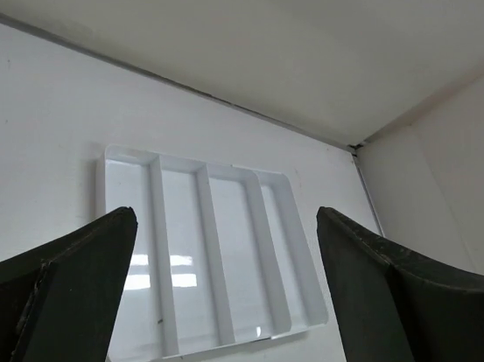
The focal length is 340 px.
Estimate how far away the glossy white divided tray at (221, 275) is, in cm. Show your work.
Physical span ≈ 26.7 cm
Edge pixels: (204, 162), (218, 346)
Apparent span = √((218 − 204)² + (346 − 162)²) = 185 px
Distance from the camera = focal length × physical span / apparent span = 340 × 26.7 / 185 = 49.1 cm
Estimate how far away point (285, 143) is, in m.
0.771
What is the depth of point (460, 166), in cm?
81.5
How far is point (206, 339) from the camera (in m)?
0.437
